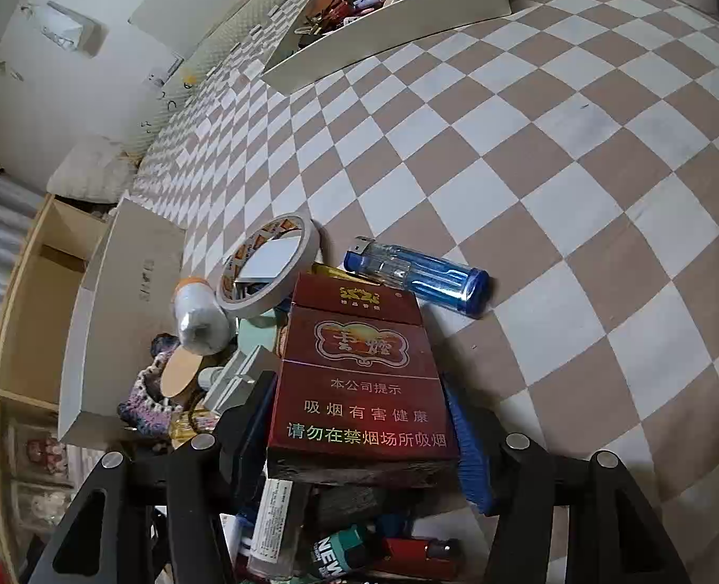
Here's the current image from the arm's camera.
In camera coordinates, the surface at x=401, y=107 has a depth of 0.220 meters.
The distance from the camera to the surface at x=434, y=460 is 0.080 meters.
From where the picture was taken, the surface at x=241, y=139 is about 0.398 meters away.
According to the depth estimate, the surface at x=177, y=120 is 0.804 meters from the camera.
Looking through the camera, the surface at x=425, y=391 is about 0.098 meters away.
